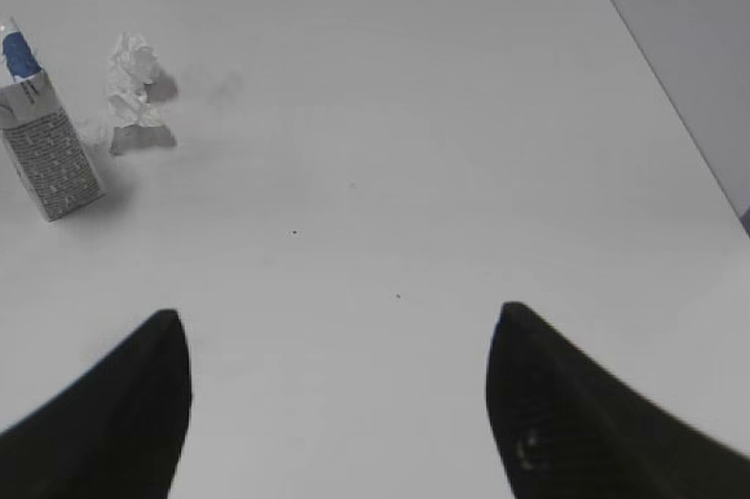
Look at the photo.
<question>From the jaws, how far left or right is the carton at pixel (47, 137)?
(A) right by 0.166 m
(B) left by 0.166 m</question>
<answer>B</answer>
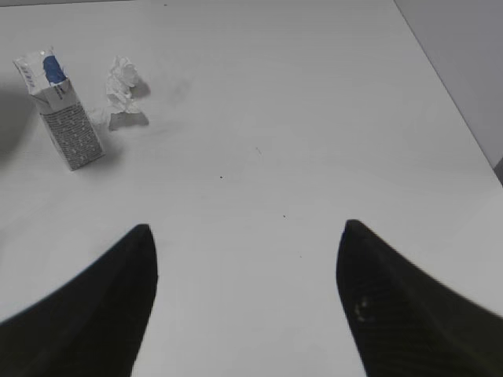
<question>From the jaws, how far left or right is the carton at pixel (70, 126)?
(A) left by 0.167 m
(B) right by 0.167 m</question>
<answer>A</answer>
